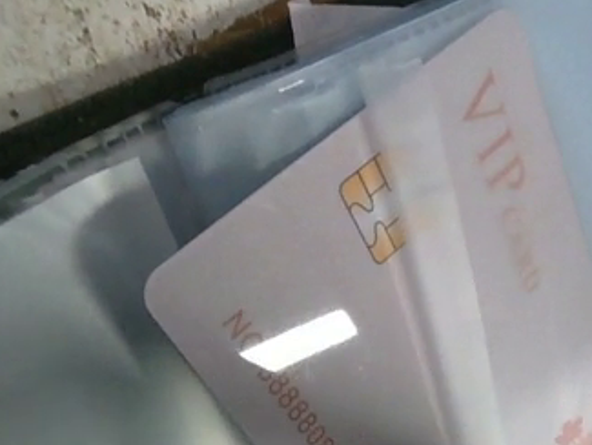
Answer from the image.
the surface at x=388, y=106 z distance from camera: 7.8 cm.
the surface at x=458, y=292 observed depth: 8.8 cm.
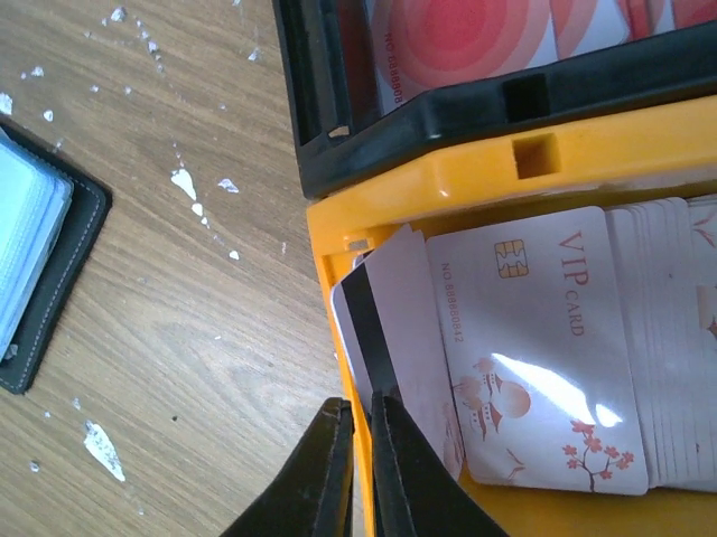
the surface at x=173, y=333 z distance from camera: 18.0 cm.
the surface at x=194, y=186 observed depth: 17.1 cm.
